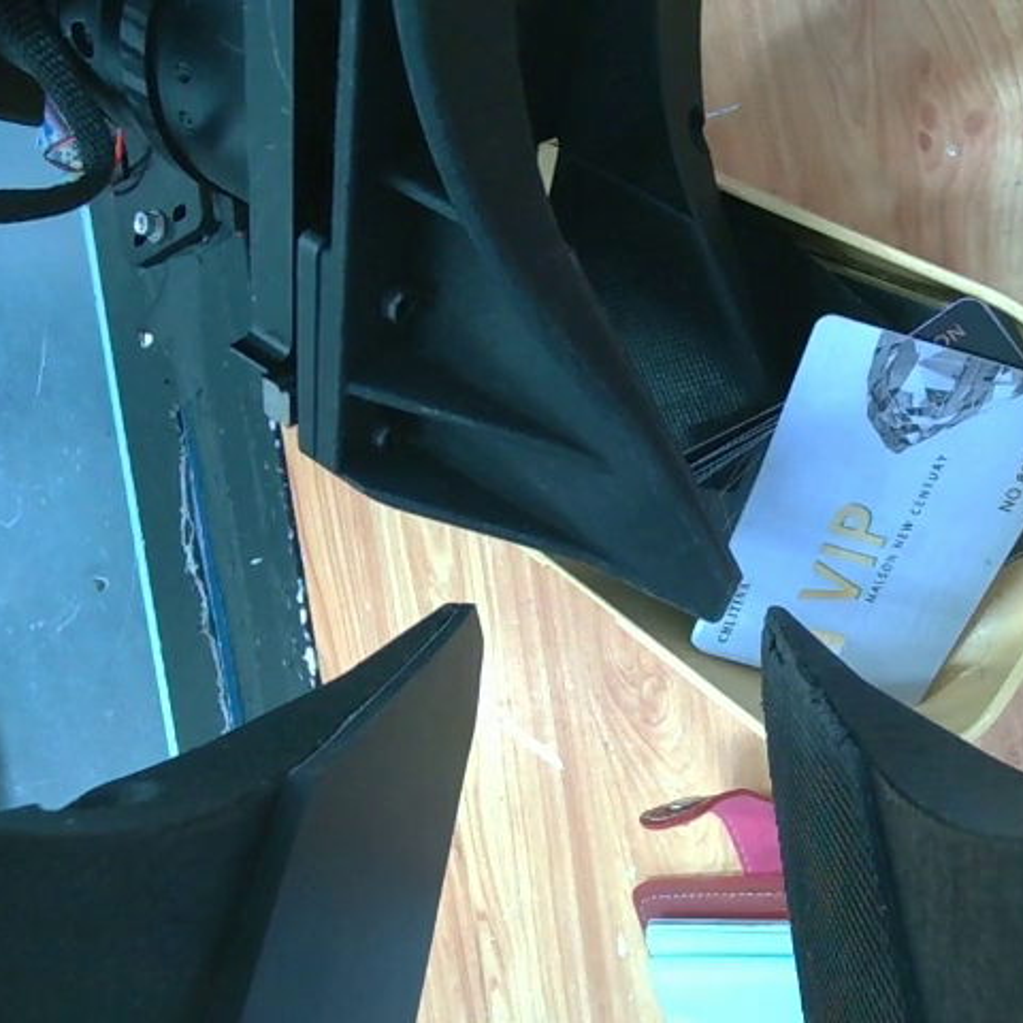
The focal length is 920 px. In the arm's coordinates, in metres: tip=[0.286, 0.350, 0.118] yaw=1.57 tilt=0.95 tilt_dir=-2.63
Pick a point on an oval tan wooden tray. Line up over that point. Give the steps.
Oval tan wooden tray: pixel (992, 687)
Going straight down, the gripper lands at: (700, 602)
Gap right in the picture ~ 0.045 m
Gap up in the picture ~ -0.017 m
Picture right, in the arm's axes = (cos(yaw), sin(yaw)) = (cos(1.57), sin(1.57)) = (0.001, 1.000)
Picture up, in the arm's axes = (-sin(yaw), cos(yaw)) = (-1.000, 0.001)
Move = gap right * picture right + gap up * picture up = 0.045 * (0.001, 1.000) + (-0.017) * (-1.000, 0.001) = (0.017, 0.045) m
Target = tip + move = (0.286, 0.350) + (0.017, 0.045) = (0.303, 0.395) m
Length of the move = sqrt(0.017**2 + 0.045**2) = 0.048 m
Lined up to begin with (within 0.02 m)? 0.048 >= 0.02, so no
